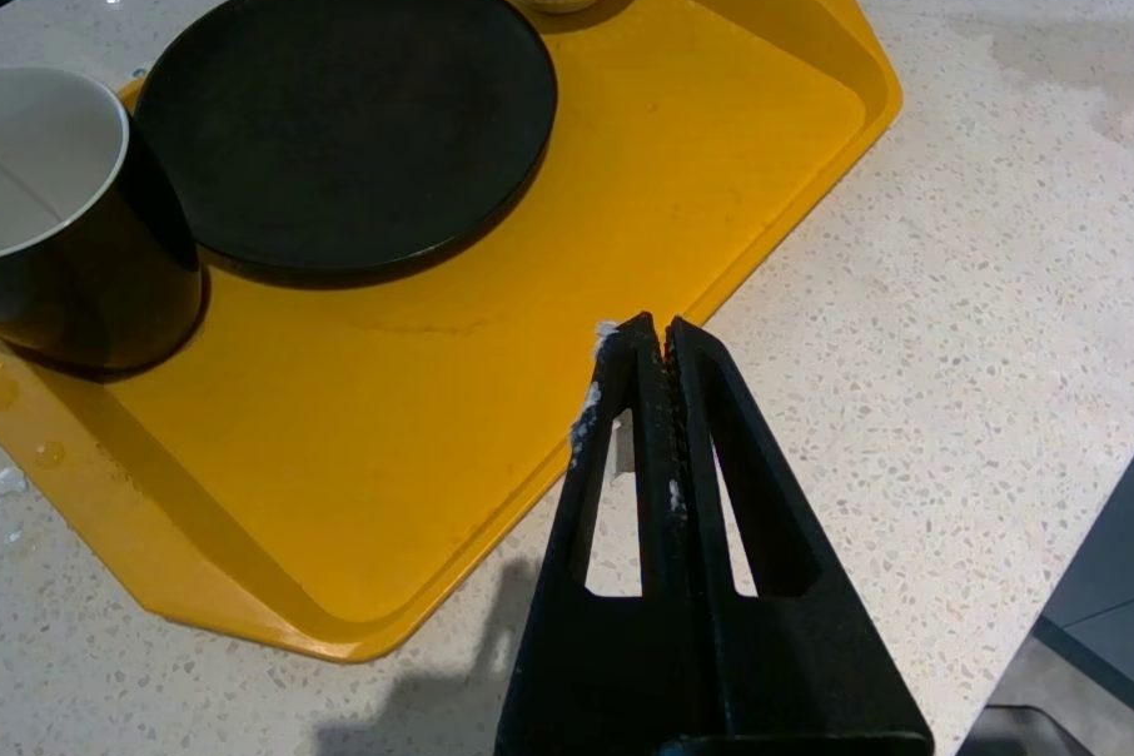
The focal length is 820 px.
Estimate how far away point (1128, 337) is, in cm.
36.0
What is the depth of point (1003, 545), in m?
0.316
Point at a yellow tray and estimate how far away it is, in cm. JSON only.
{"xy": [434, 422], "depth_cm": 33.7}
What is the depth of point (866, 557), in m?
0.313
